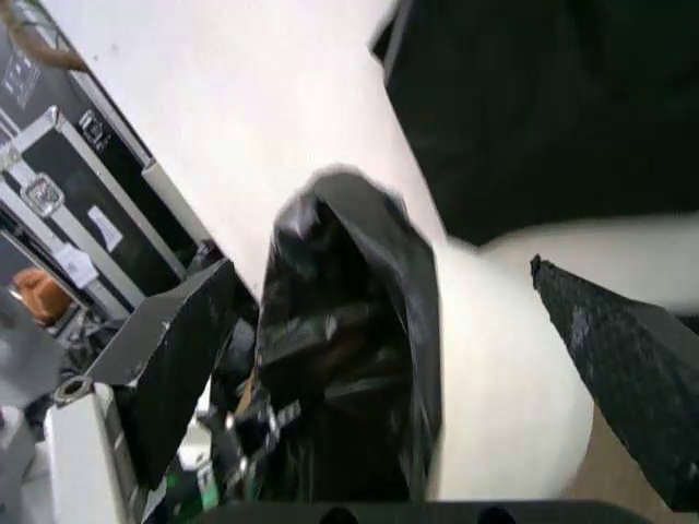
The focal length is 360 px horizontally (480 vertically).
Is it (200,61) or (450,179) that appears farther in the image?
(200,61)

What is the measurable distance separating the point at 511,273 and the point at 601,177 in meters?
0.194

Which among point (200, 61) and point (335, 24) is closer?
point (335, 24)

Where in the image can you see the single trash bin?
[508, 404]

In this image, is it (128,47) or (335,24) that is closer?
(335,24)

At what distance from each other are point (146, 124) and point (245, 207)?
0.798 feet

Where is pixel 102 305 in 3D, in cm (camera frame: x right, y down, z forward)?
(-76.0, 9.8, 110.7)

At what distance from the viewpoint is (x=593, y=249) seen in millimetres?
493

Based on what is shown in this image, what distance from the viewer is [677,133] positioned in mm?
343

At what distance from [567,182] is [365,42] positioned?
0.284 metres

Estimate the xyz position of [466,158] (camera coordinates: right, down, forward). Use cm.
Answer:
(15.7, -10.1, 45.4)

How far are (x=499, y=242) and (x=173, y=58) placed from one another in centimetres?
59.0

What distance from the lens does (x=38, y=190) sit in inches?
39.44

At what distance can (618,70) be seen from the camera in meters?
0.336

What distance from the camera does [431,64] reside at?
0.407 meters

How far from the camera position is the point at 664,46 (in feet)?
1.023

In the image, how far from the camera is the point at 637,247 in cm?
46.6

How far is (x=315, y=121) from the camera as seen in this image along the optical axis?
56.8cm
